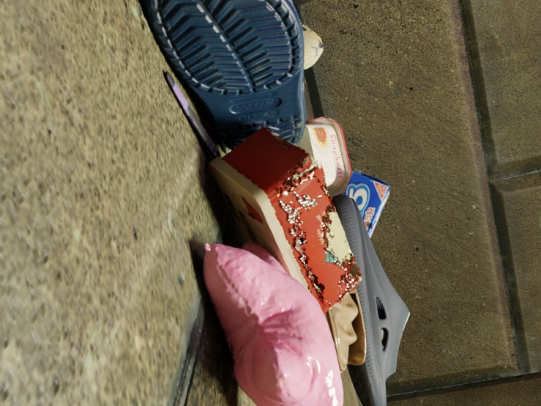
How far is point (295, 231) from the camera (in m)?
0.555
